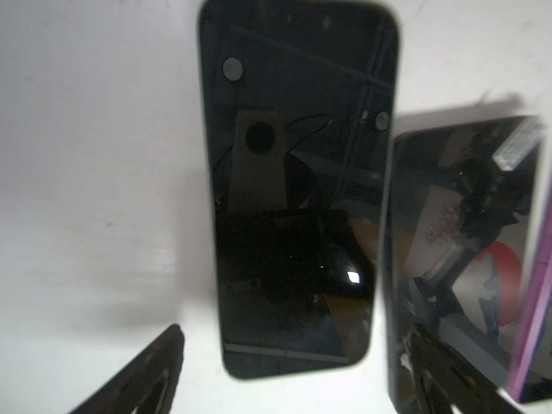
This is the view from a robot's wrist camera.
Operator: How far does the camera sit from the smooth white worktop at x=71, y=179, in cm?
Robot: Maybe 9.4 cm.
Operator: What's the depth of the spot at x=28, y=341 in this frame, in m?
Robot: About 0.108 m.
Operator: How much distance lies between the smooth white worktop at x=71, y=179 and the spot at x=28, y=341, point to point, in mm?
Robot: Just about 70 mm.
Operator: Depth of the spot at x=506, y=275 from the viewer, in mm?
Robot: Looks like 112 mm.
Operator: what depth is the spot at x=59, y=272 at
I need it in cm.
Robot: About 10.2 cm from the camera.
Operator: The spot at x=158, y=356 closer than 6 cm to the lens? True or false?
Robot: false
